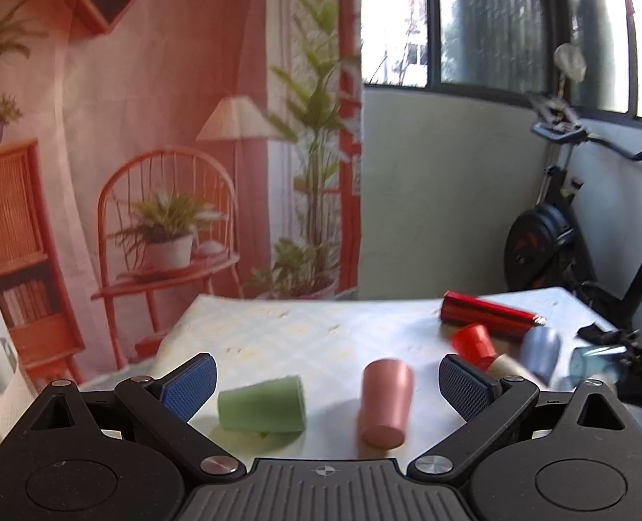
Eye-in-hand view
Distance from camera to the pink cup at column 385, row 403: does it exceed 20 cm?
Yes.
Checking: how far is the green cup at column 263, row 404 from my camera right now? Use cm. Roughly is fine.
Maybe 40 cm.
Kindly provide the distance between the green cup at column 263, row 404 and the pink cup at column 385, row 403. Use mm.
Around 144 mm.
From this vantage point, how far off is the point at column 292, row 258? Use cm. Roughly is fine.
The point at column 292, row 258 sits about 121 cm away.
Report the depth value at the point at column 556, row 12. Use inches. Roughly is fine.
Approximately 52 in.
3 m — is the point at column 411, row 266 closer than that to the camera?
Yes.
